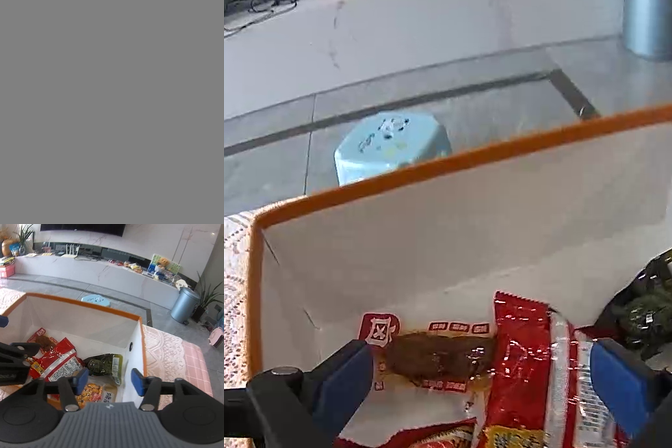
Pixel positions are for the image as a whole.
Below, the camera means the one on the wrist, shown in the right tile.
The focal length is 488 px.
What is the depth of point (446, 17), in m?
1.45
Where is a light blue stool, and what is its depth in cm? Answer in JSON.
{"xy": [392, 137], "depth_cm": 99.2}
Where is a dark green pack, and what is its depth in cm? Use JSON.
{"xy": [662, 300], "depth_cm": 28.9}
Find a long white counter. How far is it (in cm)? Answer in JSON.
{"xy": [349, 20], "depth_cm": 137.6}
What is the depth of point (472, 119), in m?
1.30
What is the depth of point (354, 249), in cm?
29.7
